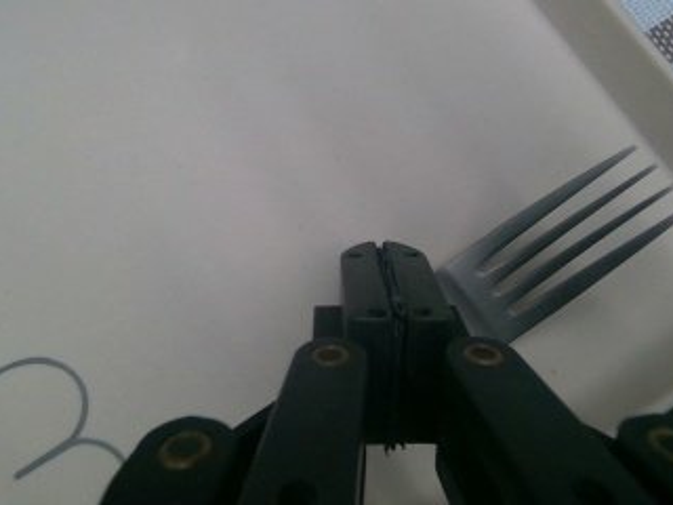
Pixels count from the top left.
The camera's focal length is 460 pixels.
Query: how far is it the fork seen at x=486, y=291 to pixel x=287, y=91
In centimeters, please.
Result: 7.6
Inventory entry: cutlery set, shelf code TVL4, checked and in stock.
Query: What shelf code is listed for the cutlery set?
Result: TVL4
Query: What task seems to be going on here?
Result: The gripper seems to be picking up or setting down a fork on a pale surface.
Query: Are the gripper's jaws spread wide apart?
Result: No, they're closed.
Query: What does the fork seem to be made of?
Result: It seems to be made of grey metal, though it could be plastic.
